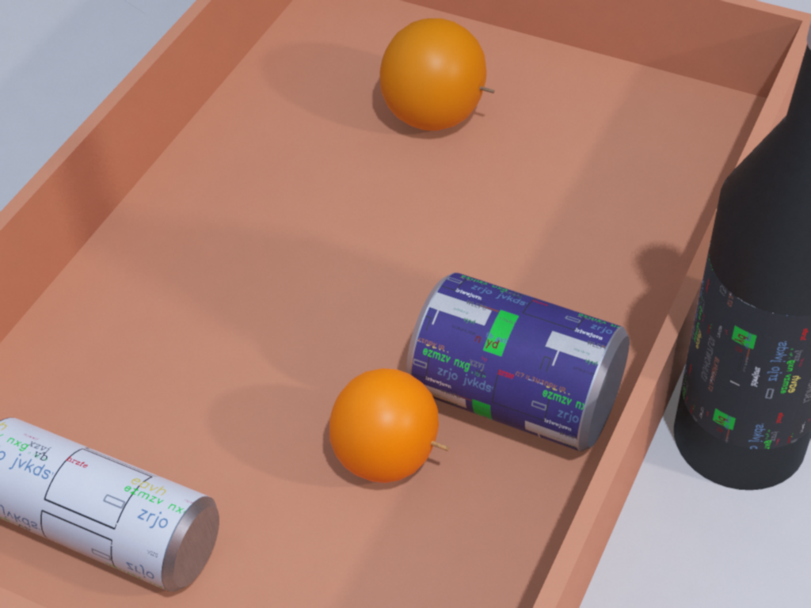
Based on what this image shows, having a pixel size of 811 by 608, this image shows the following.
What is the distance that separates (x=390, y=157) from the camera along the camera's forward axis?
3.155ft

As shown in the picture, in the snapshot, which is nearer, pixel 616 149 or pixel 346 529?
pixel 346 529

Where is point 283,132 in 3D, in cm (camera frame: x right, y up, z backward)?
(-8.7, 12.1, -98.2)

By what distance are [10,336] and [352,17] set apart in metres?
0.38

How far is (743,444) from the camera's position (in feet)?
2.45

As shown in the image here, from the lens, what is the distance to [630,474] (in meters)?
0.76

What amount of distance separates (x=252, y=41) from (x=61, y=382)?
0.33 m

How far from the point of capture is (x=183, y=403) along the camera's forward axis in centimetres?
82.5

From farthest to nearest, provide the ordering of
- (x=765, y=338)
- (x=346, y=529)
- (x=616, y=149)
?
(x=616, y=149) → (x=346, y=529) → (x=765, y=338)

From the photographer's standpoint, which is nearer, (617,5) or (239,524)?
(239,524)

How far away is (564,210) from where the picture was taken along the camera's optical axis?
0.92 m

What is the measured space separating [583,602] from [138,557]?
23.4 cm

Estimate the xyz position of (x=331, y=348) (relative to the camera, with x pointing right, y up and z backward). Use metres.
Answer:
(-0.045, -0.027, -0.850)

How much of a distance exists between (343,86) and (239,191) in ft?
0.42

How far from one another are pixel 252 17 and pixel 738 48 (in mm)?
354

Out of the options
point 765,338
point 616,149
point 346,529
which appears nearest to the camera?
point 765,338

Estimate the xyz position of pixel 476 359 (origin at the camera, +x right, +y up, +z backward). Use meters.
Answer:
(0.039, -0.031, -0.762)

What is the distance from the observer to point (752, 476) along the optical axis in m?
0.77

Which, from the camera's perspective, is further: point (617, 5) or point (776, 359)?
point (617, 5)

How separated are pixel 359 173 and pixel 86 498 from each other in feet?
1.07

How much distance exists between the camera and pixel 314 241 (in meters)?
0.91

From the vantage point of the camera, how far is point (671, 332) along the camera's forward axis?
758 millimetres

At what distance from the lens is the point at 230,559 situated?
0.75 meters
